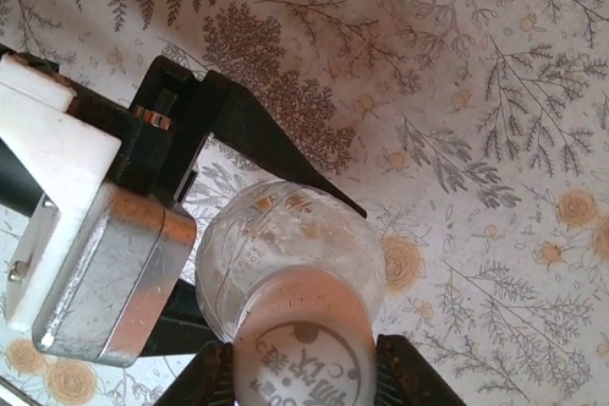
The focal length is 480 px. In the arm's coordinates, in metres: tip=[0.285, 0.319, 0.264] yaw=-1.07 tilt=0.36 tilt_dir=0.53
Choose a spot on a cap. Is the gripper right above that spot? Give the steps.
Cap: pixel (307, 369)
Spot straight below the gripper: (302, 362)
Error right in the image ~ 0.001 m
Error up in the image ~ 0.000 m
Image right, in the arm's axes = (cos(yaw), sin(yaw)) = (cos(-1.07), sin(-1.07)) = (0.480, -0.877)
Image up, in the arm's axes = (-sin(yaw), cos(yaw)) = (0.877, 0.480)
Move = error right * image right + error up * image up = 0.001 * (0.480, -0.877) + 0.000 * (0.877, 0.480) = (0.000, -0.001) m
New position = tip + move = (0.285, 0.319) + (0.000, -0.001) = (0.285, 0.318) m
Length of the move = sqrt(0.000**2 + (-0.001)**2) = 0.001 m
Lined up (within 0.02 m)? 0.001 < 0.02, so yes
